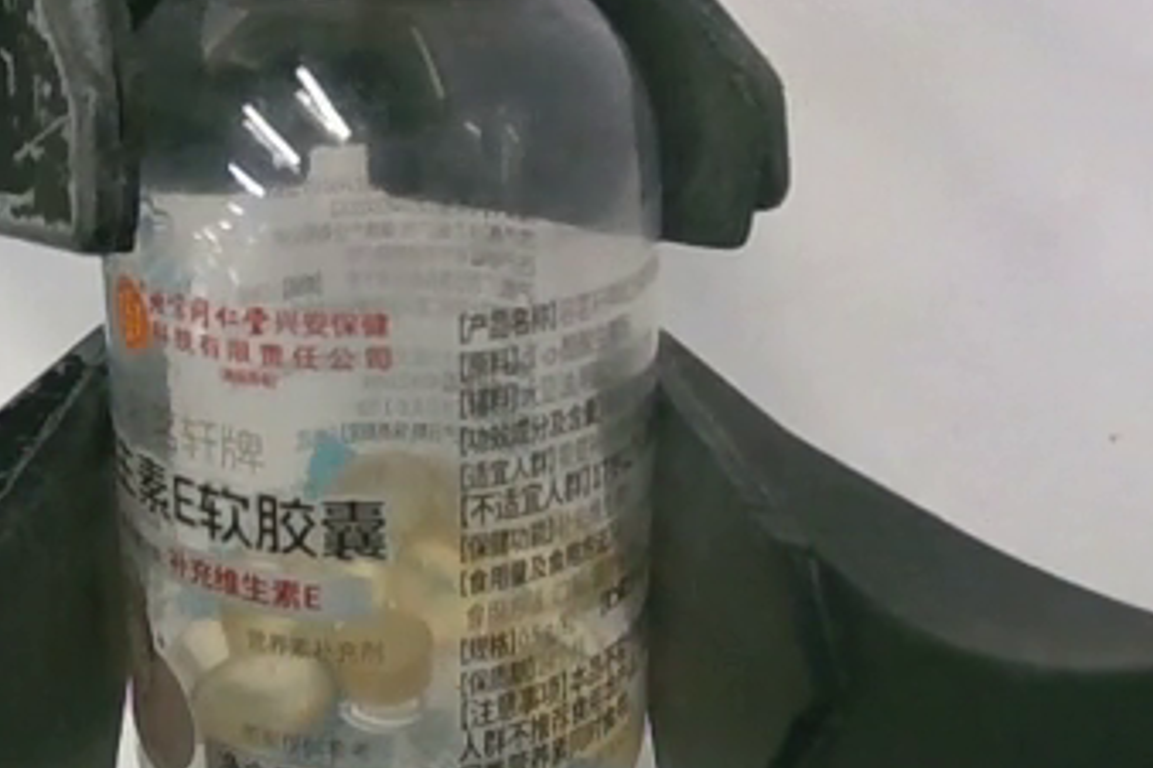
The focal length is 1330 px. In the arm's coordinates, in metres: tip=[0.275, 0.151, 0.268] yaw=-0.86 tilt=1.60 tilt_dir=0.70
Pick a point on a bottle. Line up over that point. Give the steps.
Bottle: at (380, 295)
Going straight down, the gripper lands at: (391, 351)
Offset right in the picture ≈ 0.013 m
Offset up in the picture ≈ -0.027 m, ignoring height (the point only appears above the landing spot because of the viewpoint)
Picture right, in the arm's axes = (cos(yaw), sin(yaw)) = (cos(-0.86), sin(-0.86)) = (0.652, -0.758)
Picture up, in the arm's axes = (-sin(yaw), cos(yaw)) = (0.758, 0.652)
Move = offset right × picture right + offset up × picture up = 0.013 × (0.652, -0.758) + (-0.027) × (0.758, 0.652) = (-0.012, -0.027) m
Target = tip + move = (0.275, 0.151) + (-0.012, -0.027) = (0.263, 0.124) m
Distance to move = √((-0.012)² + (-0.027)²) = 0.030 m
Lined up already (within 0.02 m)? 0.030 ≥ 0.02, so no
